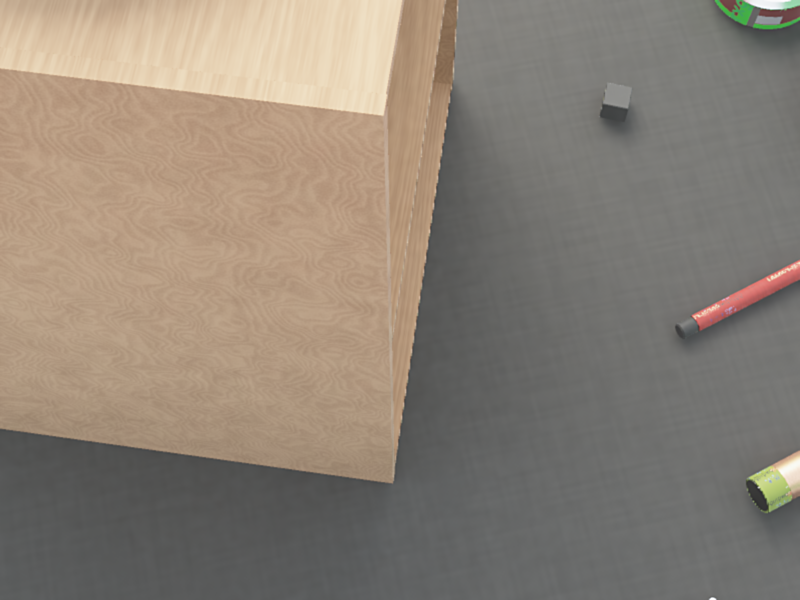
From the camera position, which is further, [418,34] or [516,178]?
[516,178]

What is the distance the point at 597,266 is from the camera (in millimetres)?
952

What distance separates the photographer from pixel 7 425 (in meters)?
0.89

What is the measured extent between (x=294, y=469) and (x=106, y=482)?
129 mm

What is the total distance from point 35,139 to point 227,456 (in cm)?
42.1

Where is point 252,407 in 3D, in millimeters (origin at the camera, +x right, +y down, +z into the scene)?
(-88, 64, 775)

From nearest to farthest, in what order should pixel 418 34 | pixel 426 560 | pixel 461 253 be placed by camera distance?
pixel 418 34, pixel 426 560, pixel 461 253

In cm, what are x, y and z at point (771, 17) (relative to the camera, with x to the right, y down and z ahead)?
(29.0, -22.0, 101.3)

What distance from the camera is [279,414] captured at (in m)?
0.78

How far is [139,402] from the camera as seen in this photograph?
79.9cm

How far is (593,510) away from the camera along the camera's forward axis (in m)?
0.88

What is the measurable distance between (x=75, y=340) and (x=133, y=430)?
0.16 m

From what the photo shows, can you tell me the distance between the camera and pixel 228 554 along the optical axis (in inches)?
34.20

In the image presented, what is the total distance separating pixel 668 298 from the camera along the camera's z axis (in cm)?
94.1

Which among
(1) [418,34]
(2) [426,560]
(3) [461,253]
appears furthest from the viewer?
(3) [461,253]

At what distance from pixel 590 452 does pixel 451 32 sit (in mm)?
317

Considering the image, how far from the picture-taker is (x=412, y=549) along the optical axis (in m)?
0.87

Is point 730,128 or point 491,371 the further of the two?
point 730,128

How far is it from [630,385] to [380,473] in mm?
190

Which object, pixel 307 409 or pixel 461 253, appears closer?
pixel 307 409

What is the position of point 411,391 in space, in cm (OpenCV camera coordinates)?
(0.8, 6.4, 91.4)

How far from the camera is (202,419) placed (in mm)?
813

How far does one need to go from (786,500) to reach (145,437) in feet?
1.41
